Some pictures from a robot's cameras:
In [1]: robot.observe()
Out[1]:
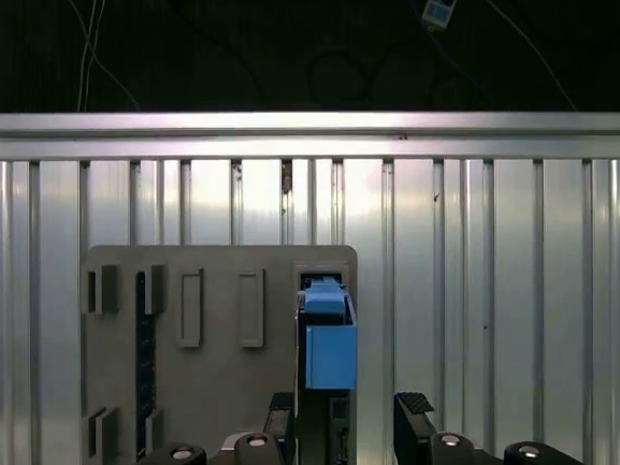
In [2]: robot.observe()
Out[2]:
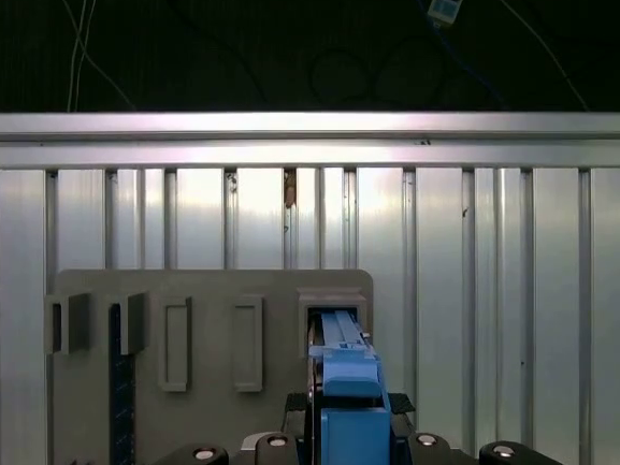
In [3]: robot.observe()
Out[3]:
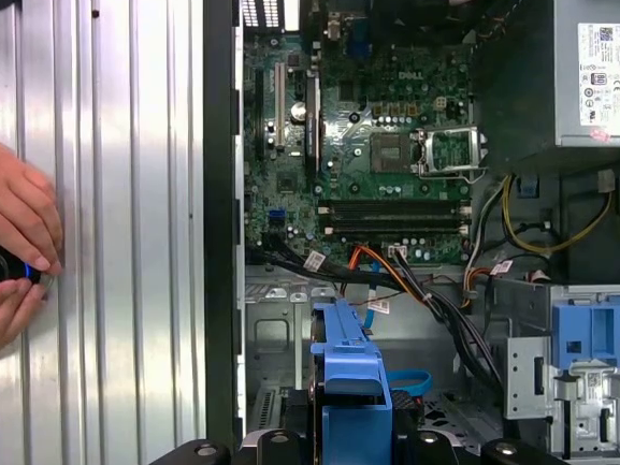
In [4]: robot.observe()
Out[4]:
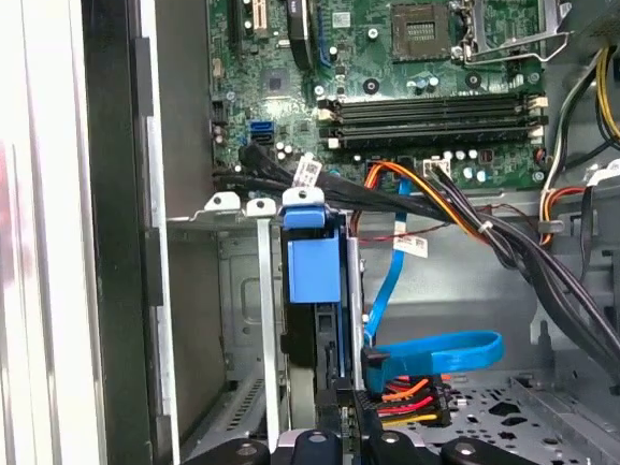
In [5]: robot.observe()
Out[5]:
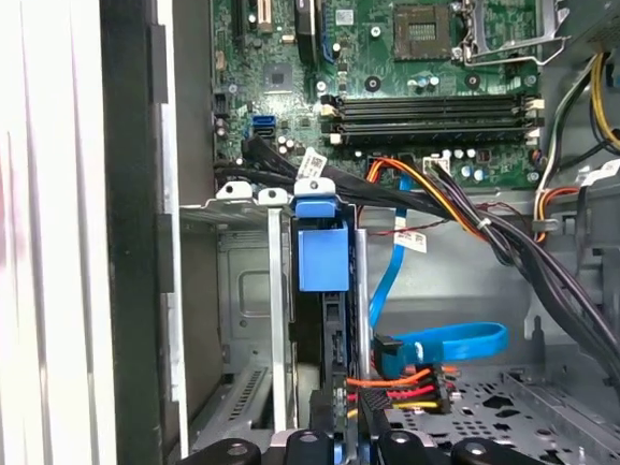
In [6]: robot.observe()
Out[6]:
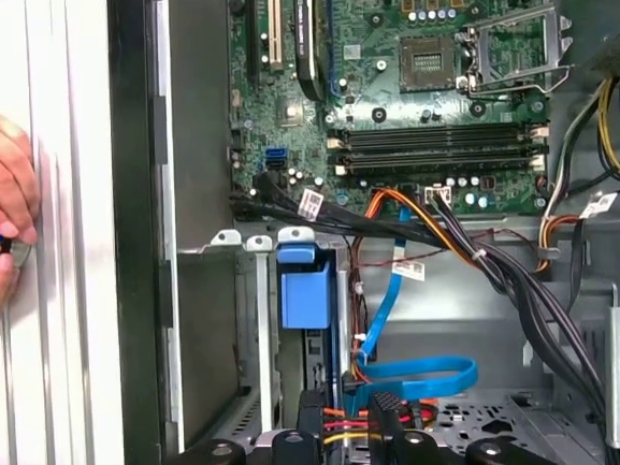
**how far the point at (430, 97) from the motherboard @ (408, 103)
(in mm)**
18 millimetres

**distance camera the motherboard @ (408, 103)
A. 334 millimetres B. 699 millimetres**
A.

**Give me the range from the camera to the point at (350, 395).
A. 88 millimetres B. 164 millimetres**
B.

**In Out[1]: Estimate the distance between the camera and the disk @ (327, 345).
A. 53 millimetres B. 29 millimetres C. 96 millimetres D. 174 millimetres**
D.

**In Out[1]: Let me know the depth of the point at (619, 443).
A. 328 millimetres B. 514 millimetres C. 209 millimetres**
A.

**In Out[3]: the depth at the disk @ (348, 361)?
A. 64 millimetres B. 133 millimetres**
B.

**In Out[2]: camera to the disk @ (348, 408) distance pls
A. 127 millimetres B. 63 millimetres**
A.

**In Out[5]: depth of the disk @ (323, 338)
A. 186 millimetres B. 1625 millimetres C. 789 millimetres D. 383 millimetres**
A.

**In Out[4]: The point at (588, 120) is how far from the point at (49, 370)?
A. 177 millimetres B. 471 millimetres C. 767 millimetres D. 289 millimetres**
B.

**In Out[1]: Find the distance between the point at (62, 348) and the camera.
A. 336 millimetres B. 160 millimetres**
A.

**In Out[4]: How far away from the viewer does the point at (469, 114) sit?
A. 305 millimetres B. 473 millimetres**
A.

